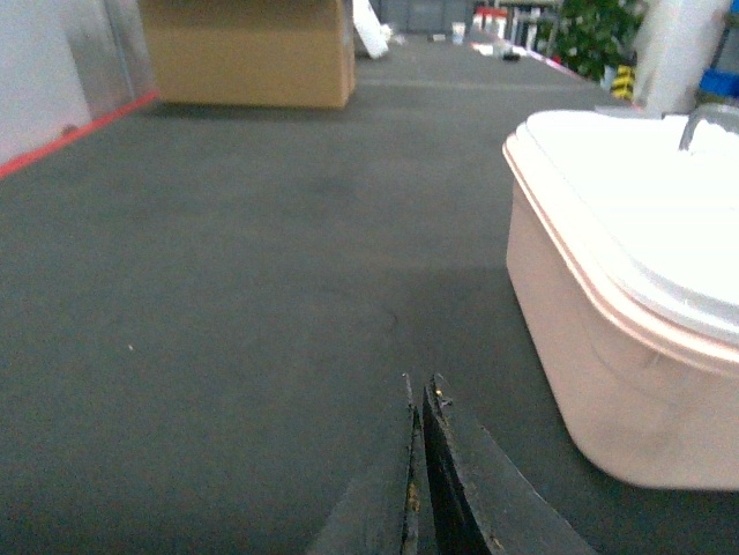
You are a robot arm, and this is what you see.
So how far is the point at [544, 334] from the point at [431, 350] (centimetres)?
=> About 9.6 centimeters
Which is further into the scene, the point at [150, 206] or the point at [431, 350]?
=> The point at [150, 206]
Which sits further from the lens, the point at [464, 145] or the point at [544, 334]?
=> The point at [464, 145]
